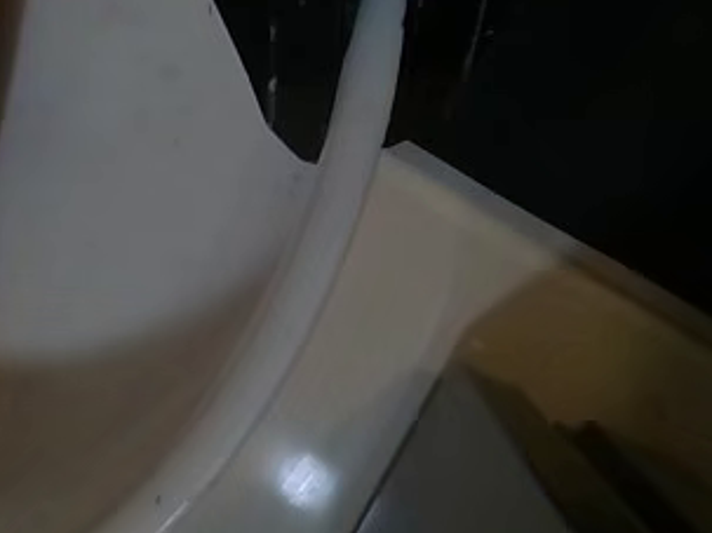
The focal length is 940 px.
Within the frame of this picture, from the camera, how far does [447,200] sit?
70.3 centimetres

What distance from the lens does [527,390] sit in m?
0.75

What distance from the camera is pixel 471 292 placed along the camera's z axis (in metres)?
0.72

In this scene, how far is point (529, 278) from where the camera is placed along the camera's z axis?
2.388ft

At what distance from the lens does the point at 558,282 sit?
0.73m

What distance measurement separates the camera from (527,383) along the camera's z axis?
75.0 centimetres

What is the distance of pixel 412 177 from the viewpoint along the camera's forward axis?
0.69 metres

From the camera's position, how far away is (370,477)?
2.468ft

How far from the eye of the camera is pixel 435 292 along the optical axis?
720 millimetres
